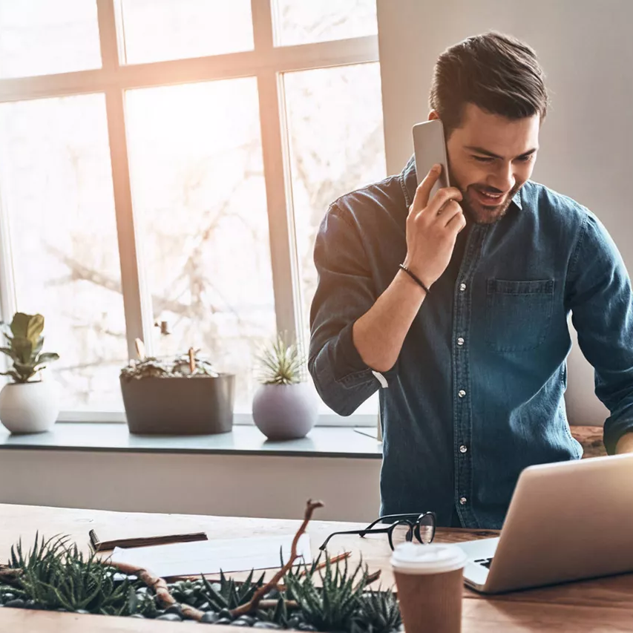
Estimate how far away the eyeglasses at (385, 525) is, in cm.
149.1
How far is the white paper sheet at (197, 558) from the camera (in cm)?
147.2
